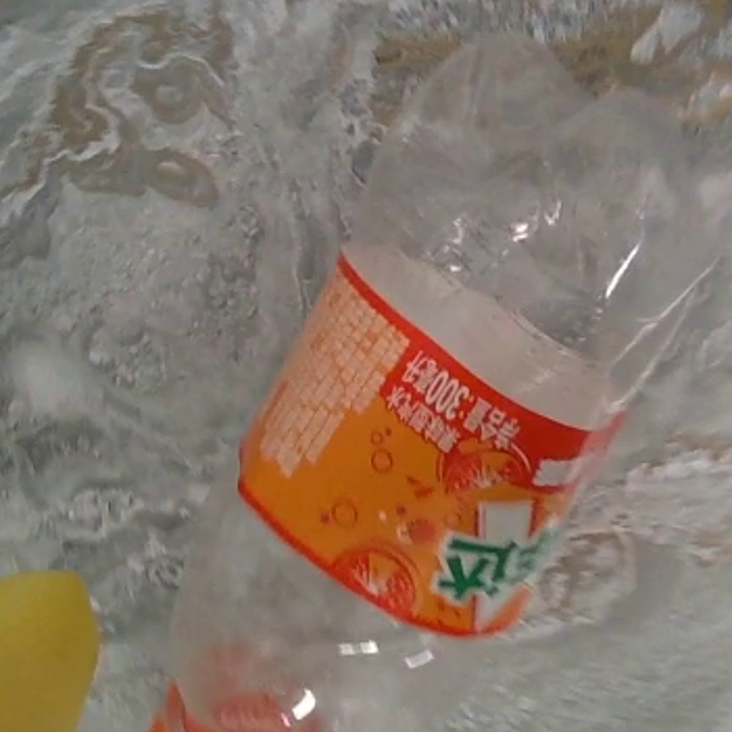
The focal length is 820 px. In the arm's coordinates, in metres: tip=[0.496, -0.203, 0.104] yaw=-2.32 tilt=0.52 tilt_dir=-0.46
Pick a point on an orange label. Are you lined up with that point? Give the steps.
Orange label: at (424, 489)
Where the gripper would land: (526, 550)
Error right in the picture ≈ -0.014 m
Error up in the picture ≈ 0.011 m
Picture right, in the arm's axes = (cos(yaw), sin(yaw)) = (cos(-2.32), sin(-2.32)) = (-0.681, -0.732)
Picture up, in the arm's axes = (-sin(yaw), cos(yaw)) = (0.732, -0.681)
Move = error right × picture right + error up × picture up = -0.014 × (-0.681, -0.732) + 0.011 × (0.732, -0.681) = (0.018, 0.003) m
Goal = tip + move = (0.496, -0.203) + (0.018, 0.003) = (0.514, -0.200) m
Length of the move = √(0.018² + 0.003²) = 0.018 m
Lined up (within 0.02 m)? 0.018 < 0.02, so yes
